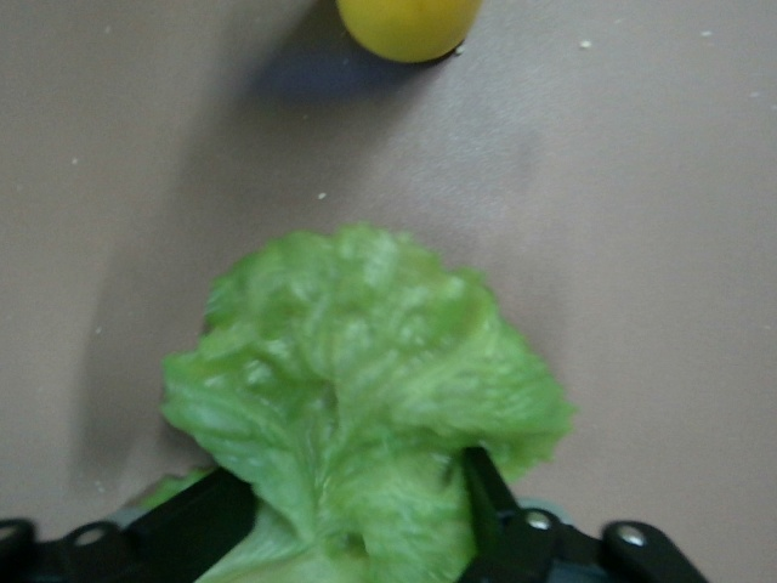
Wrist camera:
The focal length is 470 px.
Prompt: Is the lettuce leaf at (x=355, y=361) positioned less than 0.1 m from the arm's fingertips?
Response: Yes.

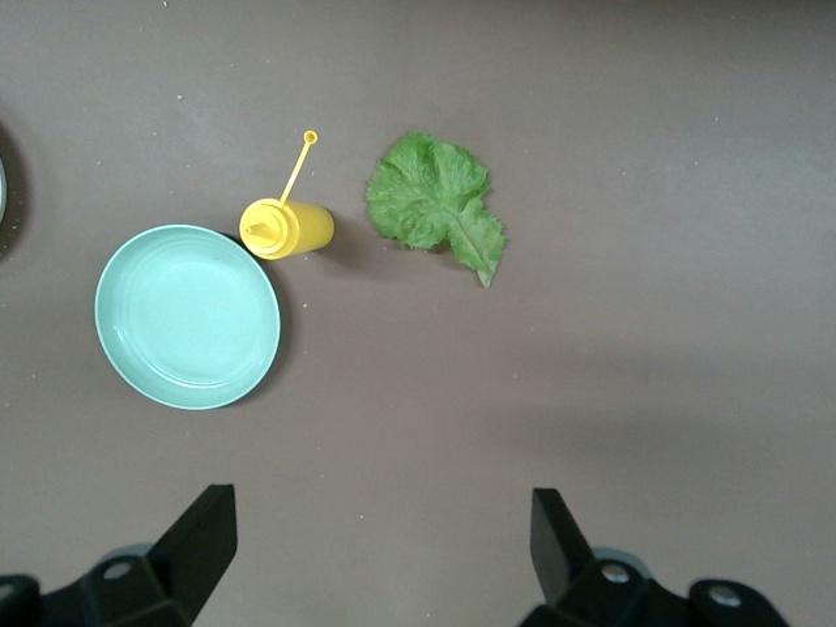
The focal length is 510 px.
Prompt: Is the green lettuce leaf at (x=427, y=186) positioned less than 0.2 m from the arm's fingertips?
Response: No.

